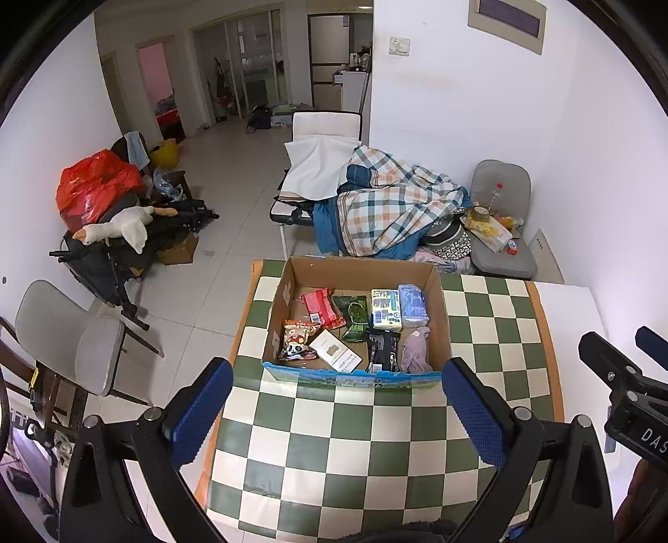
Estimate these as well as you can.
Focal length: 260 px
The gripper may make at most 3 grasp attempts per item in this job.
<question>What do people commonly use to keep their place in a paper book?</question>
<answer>A bookmark</answer>
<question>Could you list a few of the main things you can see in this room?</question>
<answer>Checkered table, cardboard box, packets, chairs, plaid blanket, red bag</answer>
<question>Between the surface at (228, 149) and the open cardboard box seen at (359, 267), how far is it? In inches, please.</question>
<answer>126.2 in</answer>
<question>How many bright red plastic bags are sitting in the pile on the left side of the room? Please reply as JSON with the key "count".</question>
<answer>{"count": 1}</answer>
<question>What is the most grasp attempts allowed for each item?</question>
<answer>At most 3 grasp attempts are allowed for each item.</answer>
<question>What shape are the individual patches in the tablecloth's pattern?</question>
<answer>The patches in the tablecloth's pattern are squares.</answer>
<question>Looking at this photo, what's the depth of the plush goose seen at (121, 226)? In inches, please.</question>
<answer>41.7 in</answer>
